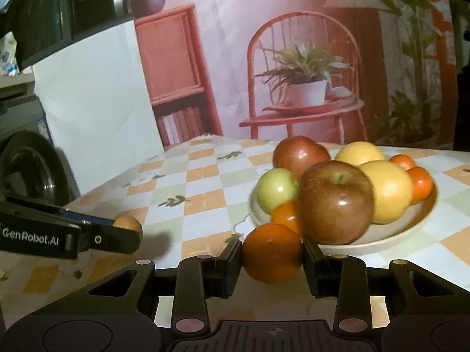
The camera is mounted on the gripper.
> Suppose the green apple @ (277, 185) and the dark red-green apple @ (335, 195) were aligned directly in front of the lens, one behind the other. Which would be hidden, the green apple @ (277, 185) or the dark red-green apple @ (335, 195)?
The green apple.
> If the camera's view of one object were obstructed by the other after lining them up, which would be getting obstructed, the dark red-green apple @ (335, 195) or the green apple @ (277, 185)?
The green apple.
